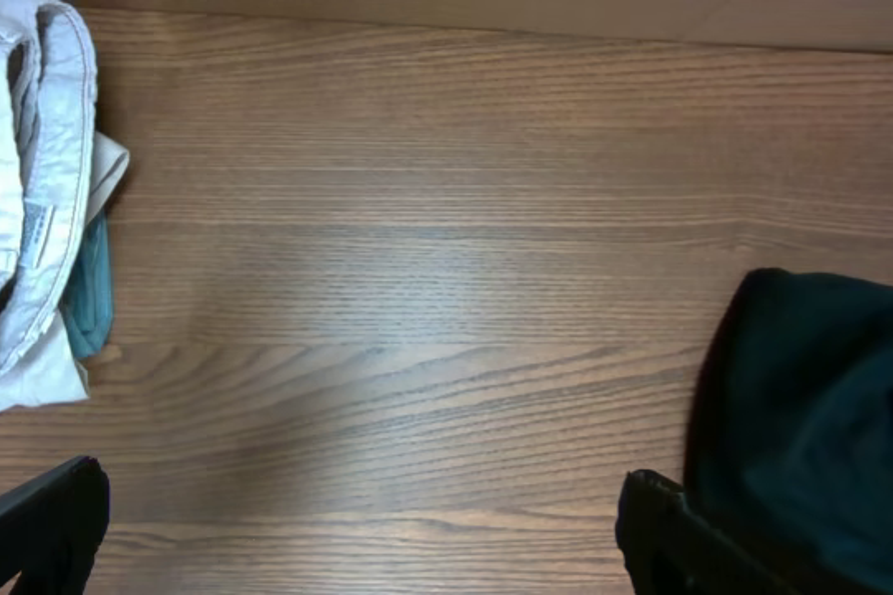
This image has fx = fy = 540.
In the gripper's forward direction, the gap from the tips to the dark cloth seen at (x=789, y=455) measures 9 in.
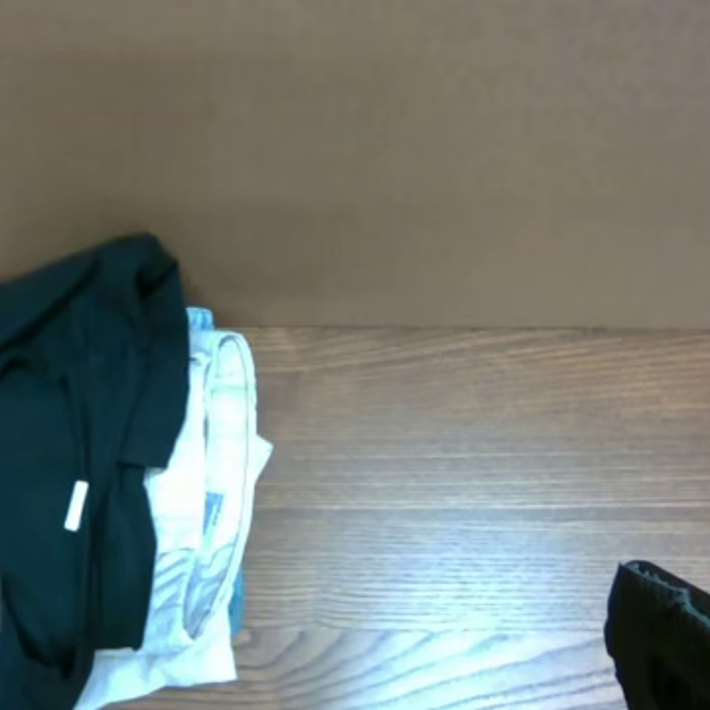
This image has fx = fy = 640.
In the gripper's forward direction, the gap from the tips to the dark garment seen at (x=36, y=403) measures 11 in.
